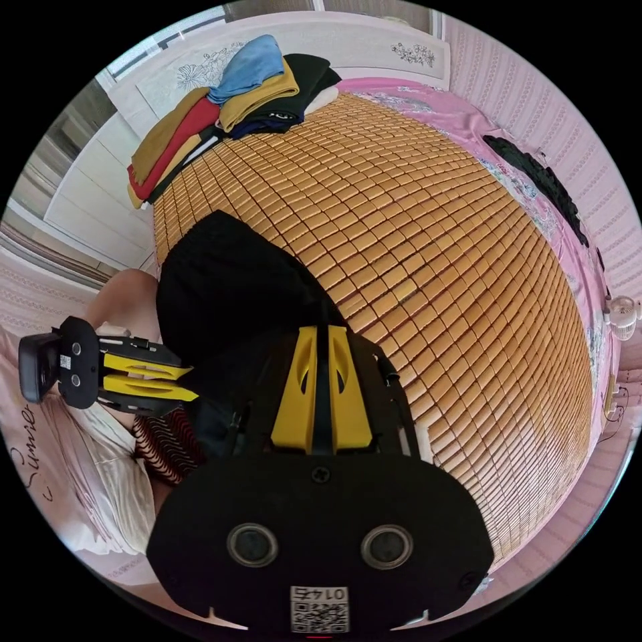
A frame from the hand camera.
The z-distance from the camera to pixel [411, 480] is 4.0 cm.
distance from pixel [341, 486] to pixel [411, 480] is roughly 2.1 cm
Measured from the camera, pixel [405, 475] is 4.2 cm away.
From the viewpoint of this photo, pixel [341, 486] is 4.1 cm away.
